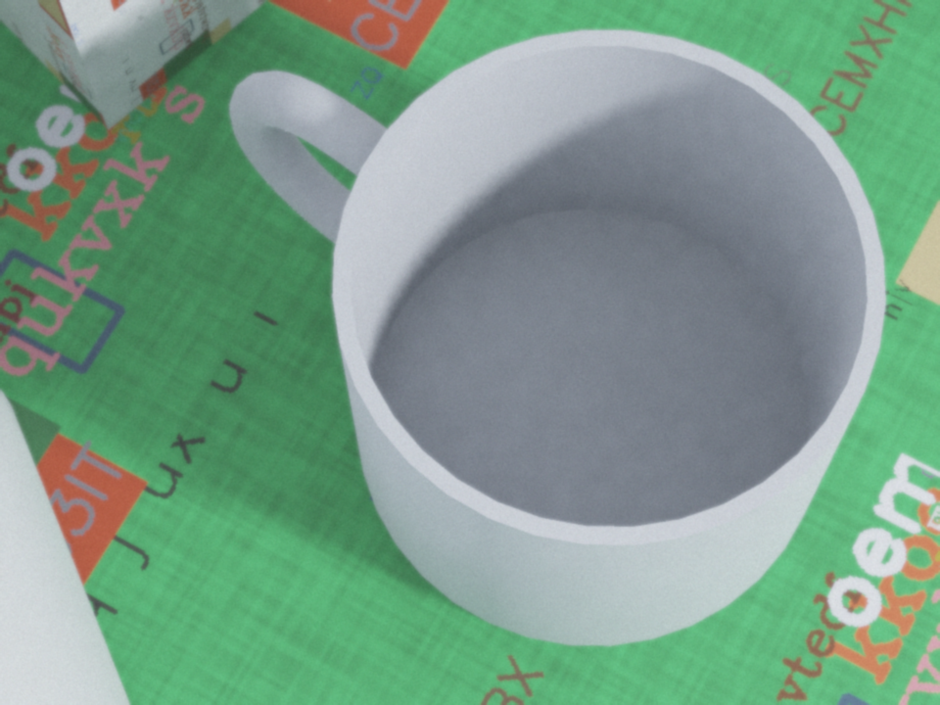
which is nearer, the mug at (587, 320) or the surface at (785, 98)
Answer in a sentence.
Depth-wise, of the mug at (587, 320) and the surface at (785, 98), the nearer is the surface at (785, 98).

which is nearer, the surface at (538, 234) or the surface at (776, 527)
Answer in a sentence.
Depth-wise, of the surface at (538, 234) and the surface at (776, 527), the nearer is the surface at (776, 527).

At what distance from the camera does the surface at (494, 578) appear? (Unit: centimeters) Round it. Answer in a sentence.
The photo places the surface at (494, 578) at a depth of 40 centimeters.

the depth at the surface at (204, 463)? (Unit: centimeters) Round it. Answer in a sentence.
The range from the camera to the surface at (204, 463) is 45 centimeters.

Looking at this photo, what's the depth of the surface at (729, 228)? (Unit: centimeters) Round it. Tell me briefly.
The scene depth at the surface at (729, 228) is 44 centimeters.

Please report the distance between the lens and the surface at (681, 75). (Unit: centimeters) Round it. Answer in a sentence.
From the viewpoint of this photo, the surface at (681, 75) is 40 centimeters away.

Please give distance of the surface at (681, 75) from the surface at (776, 527). (Unit: centimeters) Round it. Answer in a sentence.
In the real scene, the surface at (681, 75) and the surface at (776, 527) are separated by 8 centimeters, point to point.

how far is it the surface at (494, 578) to the mug at (587, 320)
(Unit: centimeters) Round it. Answer in a sentence.
The vector from the surface at (494, 578) to the mug at (587, 320) has a length of 7 centimeters.

